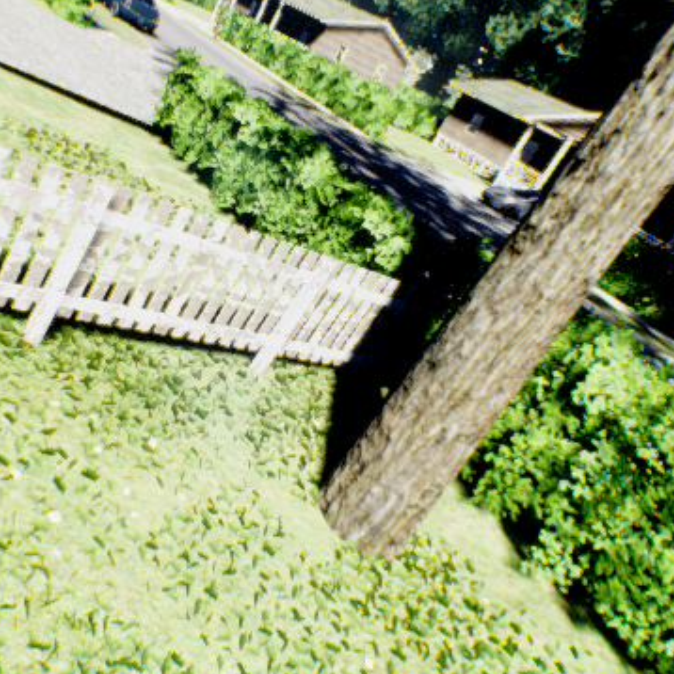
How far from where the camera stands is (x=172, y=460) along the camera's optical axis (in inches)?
183

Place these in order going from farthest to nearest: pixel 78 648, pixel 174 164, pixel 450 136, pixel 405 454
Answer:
1. pixel 450 136
2. pixel 174 164
3. pixel 405 454
4. pixel 78 648

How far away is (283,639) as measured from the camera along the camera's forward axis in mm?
3978

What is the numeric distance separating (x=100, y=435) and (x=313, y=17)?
53.1 meters

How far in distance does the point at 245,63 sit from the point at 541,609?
34818mm

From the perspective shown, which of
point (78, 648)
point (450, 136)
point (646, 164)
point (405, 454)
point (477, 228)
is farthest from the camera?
point (450, 136)

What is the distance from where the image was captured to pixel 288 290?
5.98m

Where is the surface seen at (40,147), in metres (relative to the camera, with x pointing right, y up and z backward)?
(-4.37, 2.79, -8.05)

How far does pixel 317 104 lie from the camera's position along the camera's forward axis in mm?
32766

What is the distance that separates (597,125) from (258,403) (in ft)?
12.1

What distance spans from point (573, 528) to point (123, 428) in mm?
4042

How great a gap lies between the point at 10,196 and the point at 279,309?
2915mm

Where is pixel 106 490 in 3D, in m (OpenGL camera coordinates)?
(-1.58, -1.03, -4.01)

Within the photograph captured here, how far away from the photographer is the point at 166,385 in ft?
17.3

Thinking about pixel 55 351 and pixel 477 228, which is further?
pixel 477 228

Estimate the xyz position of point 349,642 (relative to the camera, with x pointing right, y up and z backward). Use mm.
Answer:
(33, -1992, -4314)

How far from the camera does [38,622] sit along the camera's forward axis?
3.04 m

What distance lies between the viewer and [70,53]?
14.1m

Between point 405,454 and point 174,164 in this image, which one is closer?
point 405,454

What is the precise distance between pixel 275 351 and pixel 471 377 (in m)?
2.41

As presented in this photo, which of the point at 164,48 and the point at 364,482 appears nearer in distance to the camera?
the point at 364,482

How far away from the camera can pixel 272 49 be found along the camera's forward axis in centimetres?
3799

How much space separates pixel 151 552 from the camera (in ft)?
12.7
